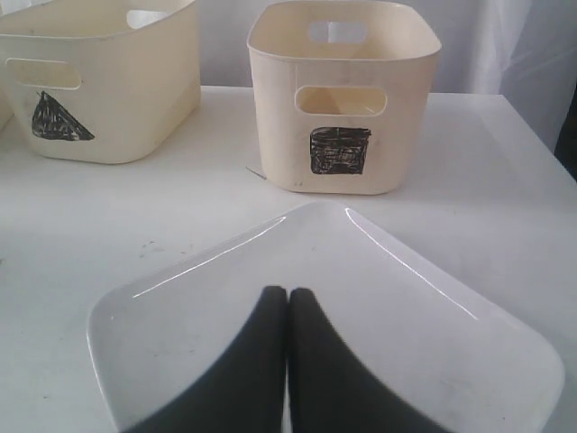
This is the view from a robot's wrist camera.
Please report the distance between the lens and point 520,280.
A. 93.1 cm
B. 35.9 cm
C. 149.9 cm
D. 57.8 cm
B
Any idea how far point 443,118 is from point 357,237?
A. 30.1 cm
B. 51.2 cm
A
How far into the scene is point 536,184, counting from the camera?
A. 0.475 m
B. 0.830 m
A
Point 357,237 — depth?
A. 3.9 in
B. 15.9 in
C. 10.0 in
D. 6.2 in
B
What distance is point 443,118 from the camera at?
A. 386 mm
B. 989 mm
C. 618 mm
C
